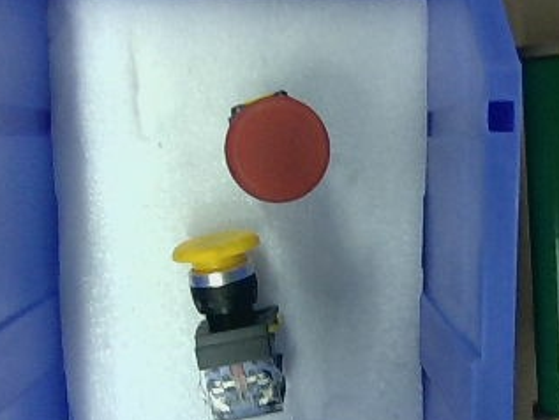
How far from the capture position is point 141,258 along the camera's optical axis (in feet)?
1.243

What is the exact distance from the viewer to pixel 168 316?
380 millimetres

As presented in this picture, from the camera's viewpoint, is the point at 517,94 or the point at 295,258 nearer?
the point at 517,94

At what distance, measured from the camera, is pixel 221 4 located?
372 mm

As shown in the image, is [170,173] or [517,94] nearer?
[517,94]

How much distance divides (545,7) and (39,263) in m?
0.268

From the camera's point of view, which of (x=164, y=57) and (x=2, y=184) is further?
(x=164, y=57)

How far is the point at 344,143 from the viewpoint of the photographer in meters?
0.374

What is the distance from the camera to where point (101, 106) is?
37.6 centimetres

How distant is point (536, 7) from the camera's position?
0.398m

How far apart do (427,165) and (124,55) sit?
146 millimetres

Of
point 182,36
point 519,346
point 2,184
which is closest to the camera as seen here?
point 2,184

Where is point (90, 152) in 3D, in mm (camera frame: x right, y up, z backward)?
(-86, 26, -377)

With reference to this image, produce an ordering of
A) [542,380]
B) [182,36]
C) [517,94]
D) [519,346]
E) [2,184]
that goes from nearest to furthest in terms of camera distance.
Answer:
[517,94]
[2,184]
[542,380]
[182,36]
[519,346]

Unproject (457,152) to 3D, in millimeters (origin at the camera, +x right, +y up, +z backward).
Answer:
(67, 22, -308)

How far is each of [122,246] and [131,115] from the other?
0.060 metres

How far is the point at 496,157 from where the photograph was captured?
10.45 inches

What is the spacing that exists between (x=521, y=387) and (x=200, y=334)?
0.172 meters

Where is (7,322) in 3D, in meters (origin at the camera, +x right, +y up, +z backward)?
(-0.108, -0.045, -0.328)

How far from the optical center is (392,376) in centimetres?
37.9

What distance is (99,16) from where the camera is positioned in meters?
0.373

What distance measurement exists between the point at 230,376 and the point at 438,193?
0.119 meters

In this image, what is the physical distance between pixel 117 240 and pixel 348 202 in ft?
0.353
